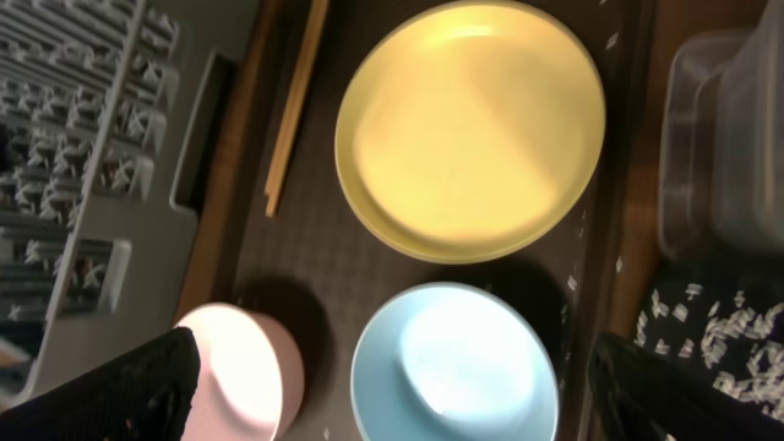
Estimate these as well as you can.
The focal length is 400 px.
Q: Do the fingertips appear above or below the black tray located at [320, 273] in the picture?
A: The fingertips appear below the black tray located at [320, 273] in the picture.
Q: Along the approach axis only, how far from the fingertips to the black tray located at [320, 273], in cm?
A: Approximately 20.0 cm.
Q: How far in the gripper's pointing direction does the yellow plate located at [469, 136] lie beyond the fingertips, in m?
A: I'd say 0.215 m.
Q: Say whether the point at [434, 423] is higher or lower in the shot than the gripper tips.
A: In the shot, the point at [434, 423] appears lower than the gripper tips.
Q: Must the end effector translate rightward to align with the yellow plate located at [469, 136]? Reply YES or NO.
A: YES.
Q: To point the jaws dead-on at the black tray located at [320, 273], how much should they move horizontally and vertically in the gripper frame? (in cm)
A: The in-plane displacement from the gripper axis to the black tray located at [320, 273] amounts to 5.6 cm to the left and 10.2 cm down.
